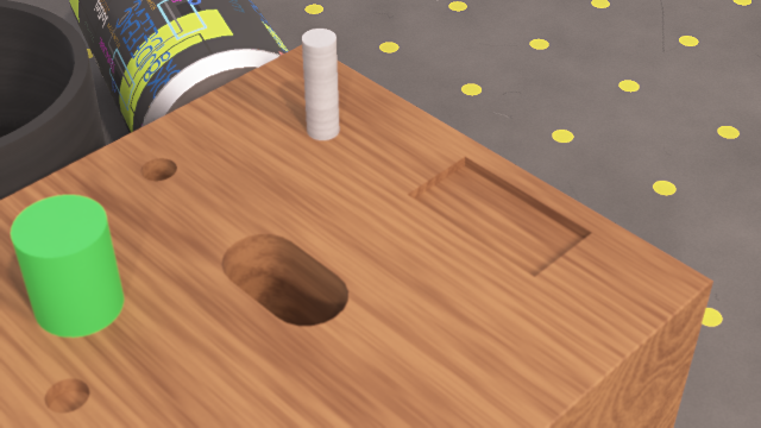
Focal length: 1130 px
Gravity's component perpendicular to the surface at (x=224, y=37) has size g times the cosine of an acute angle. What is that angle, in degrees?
6 deg
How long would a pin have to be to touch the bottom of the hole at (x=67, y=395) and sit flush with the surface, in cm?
0.5 centimeters
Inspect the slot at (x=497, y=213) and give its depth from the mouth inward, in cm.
0.3 centimeters
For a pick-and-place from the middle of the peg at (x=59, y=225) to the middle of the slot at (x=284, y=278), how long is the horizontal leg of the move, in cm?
5.1 centimeters
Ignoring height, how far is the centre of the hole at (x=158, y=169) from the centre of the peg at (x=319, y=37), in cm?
5.0 centimeters
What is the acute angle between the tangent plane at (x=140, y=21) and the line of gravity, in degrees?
56 deg
